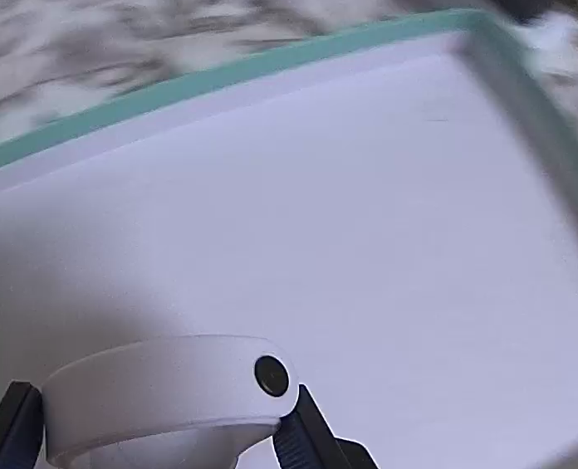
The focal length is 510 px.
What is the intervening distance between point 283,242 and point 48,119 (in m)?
0.149

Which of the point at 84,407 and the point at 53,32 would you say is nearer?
the point at 84,407

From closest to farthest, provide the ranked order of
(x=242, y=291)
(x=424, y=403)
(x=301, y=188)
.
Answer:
1. (x=424, y=403)
2. (x=242, y=291)
3. (x=301, y=188)

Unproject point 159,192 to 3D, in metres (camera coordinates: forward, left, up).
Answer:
(0.236, 0.061, 0.020)

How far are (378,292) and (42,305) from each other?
0.487ft

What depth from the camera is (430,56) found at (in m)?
0.274

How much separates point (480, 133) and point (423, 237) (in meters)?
0.073

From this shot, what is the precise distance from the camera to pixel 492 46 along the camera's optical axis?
0.256 m

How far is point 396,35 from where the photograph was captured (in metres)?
0.256

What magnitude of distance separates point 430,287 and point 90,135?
17.5 cm

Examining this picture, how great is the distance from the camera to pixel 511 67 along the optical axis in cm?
25.0

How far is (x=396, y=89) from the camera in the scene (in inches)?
10.43

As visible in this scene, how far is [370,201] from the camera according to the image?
0.767 ft

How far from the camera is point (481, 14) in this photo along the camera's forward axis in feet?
0.835

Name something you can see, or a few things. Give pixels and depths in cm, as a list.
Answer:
- tray (143, 97): 23.1 cm

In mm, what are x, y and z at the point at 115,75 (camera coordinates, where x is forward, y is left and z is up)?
(266, 93, 91)

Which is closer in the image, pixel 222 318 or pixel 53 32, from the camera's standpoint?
pixel 222 318

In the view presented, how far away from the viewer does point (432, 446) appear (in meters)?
0.185
